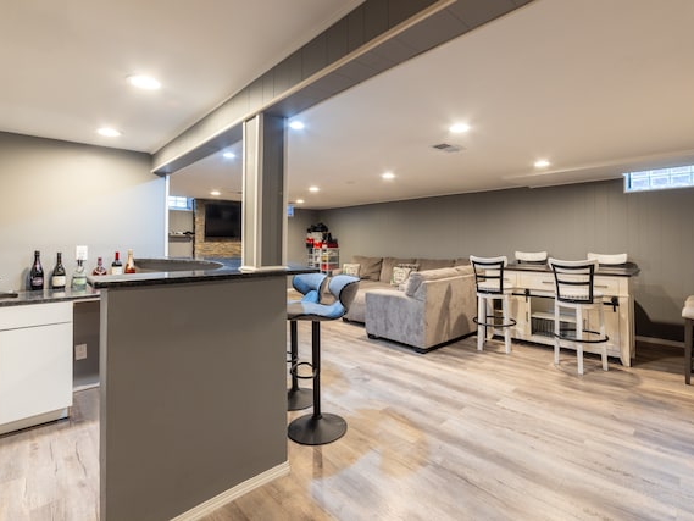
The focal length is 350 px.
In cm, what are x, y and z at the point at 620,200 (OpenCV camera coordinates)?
(366, -80, 465)

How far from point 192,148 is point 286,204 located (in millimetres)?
1244

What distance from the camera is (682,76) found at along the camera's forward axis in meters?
1.96

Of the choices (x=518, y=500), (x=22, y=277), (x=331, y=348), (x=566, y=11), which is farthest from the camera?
(x=331, y=348)

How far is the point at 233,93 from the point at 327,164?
201 cm

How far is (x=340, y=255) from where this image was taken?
8908mm

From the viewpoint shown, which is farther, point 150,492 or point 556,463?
point 556,463

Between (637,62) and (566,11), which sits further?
(637,62)

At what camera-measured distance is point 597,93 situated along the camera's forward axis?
2.18 meters

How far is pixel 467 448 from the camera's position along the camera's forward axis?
85.5 inches

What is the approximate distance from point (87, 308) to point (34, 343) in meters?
0.66

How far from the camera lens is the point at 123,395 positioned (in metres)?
1.44

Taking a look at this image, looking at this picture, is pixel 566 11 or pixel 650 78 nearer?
pixel 566 11

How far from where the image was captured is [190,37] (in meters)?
1.62

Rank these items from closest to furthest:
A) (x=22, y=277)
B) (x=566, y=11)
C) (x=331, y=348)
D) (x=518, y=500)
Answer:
(x=566, y=11)
(x=518, y=500)
(x=22, y=277)
(x=331, y=348)

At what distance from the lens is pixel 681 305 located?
424 cm

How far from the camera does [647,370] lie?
3.52 meters

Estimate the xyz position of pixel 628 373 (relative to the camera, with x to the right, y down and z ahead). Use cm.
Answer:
(278, 112, 343)

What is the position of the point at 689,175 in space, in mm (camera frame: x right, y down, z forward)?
(4096, -1019, 4143)

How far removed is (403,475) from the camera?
192 cm

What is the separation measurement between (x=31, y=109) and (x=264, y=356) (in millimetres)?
2393

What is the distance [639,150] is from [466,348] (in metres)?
2.76

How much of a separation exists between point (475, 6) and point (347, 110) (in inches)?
57.5
